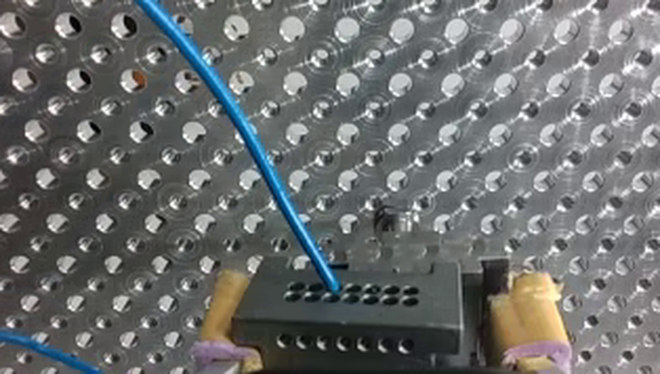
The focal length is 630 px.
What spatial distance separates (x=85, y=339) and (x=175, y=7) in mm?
158

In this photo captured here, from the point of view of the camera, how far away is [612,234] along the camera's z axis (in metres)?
0.265

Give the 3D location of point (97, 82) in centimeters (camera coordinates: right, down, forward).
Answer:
(-8.7, -3.9, 24.6)

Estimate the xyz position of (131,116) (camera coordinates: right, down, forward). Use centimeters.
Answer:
(-7.6, -2.7, 25.1)

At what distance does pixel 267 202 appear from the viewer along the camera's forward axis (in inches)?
10.46

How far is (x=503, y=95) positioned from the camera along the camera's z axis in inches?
9.51

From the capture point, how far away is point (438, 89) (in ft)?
0.792

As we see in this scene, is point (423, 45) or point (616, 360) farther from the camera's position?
point (616, 360)

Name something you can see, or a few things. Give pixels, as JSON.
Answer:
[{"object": "black connector block", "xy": [349, 316]}, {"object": "blue cable", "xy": [234, 112]}]

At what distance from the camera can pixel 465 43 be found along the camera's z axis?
23.4cm

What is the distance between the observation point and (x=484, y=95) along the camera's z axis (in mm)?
242

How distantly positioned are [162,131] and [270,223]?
0.186 feet

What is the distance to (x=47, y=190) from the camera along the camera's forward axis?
266 millimetres

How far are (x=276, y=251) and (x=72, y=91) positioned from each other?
0.101 metres

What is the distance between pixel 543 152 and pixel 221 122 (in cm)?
12.9

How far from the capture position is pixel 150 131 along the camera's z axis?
0.836 ft
